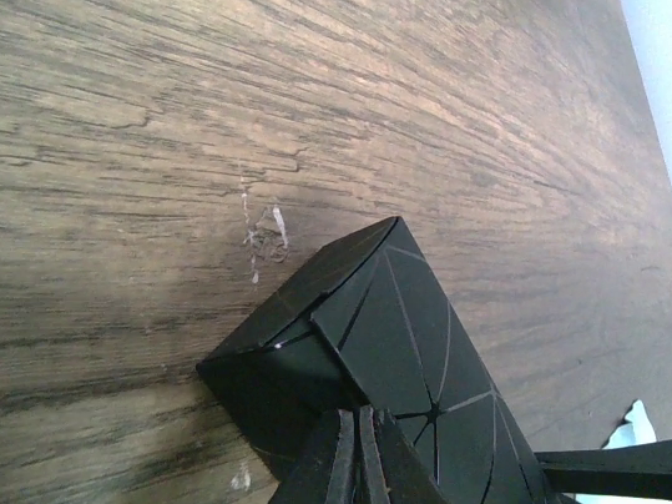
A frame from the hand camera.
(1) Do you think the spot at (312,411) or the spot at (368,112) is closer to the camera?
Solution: The spot at (312,411)
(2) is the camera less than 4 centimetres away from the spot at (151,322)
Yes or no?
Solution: No
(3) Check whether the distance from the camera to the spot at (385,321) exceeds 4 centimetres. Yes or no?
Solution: Yes
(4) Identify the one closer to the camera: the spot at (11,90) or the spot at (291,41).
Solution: The spot at (11,90)
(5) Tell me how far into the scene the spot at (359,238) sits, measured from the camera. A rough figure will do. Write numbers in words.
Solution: Thirteen centimetres
